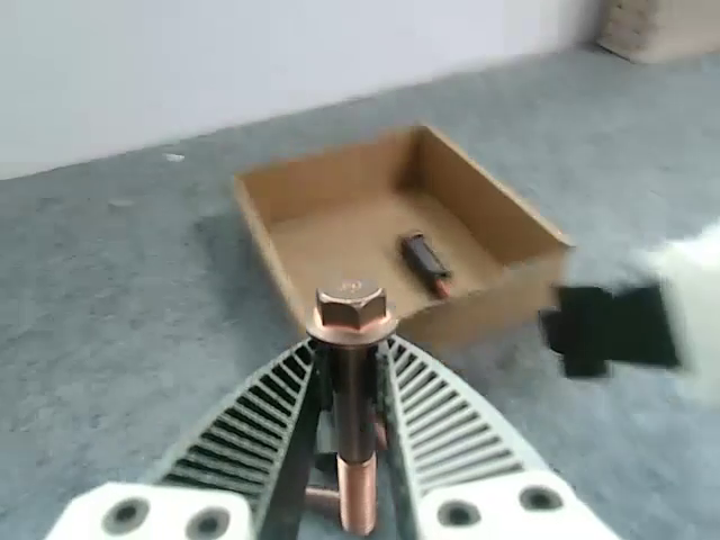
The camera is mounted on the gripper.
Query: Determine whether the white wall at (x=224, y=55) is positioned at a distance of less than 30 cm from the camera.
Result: No
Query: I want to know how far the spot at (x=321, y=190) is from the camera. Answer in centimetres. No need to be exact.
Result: 37 cm
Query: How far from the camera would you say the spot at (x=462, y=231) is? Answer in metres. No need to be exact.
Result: 0.36 m
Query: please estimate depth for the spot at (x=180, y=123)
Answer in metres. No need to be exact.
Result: 0.46 m
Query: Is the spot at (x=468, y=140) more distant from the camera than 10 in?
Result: Yes
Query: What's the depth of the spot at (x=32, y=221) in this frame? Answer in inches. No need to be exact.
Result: 15 in
